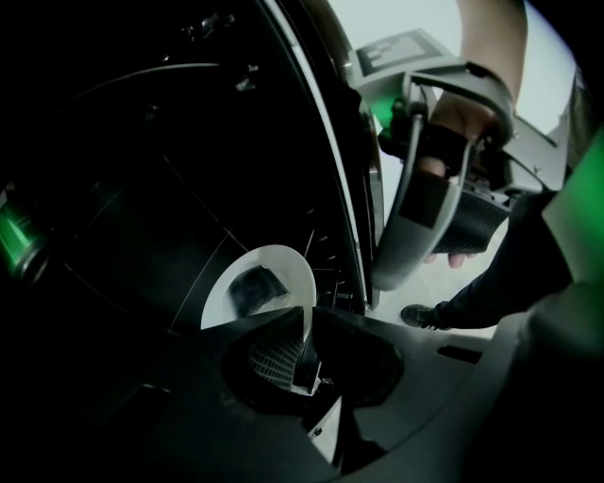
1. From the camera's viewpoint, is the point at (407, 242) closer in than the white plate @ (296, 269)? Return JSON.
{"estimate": true}
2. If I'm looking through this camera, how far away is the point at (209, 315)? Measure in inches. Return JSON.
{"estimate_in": 5.5}
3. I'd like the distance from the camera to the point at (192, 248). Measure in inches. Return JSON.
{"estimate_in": 10.2}
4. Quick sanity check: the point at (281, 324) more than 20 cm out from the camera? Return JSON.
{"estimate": false}
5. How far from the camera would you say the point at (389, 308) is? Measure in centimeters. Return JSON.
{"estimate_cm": 59.8}
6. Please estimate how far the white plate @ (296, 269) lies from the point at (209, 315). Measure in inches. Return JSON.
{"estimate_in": 4.8}
